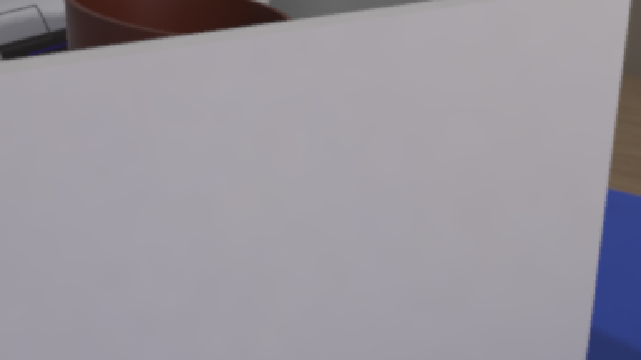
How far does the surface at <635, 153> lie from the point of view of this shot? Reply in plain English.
I'd say 279.1 centimeters.
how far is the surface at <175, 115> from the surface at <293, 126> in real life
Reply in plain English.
My estimate is 4.1 centimeters.
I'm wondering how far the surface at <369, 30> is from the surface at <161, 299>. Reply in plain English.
Around 10.2 centimeters, point to point.
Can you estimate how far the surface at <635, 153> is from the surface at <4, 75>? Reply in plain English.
Just about 278.3 centimeters.
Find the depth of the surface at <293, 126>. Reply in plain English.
27.5 centimeters.
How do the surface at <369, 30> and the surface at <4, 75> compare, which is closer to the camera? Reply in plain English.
The surface at <4, 75> is in front.
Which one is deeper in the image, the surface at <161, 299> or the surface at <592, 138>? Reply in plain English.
I'd go with the surface at <592, 138>.
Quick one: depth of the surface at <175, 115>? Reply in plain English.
It's 24.8 centimeters away.
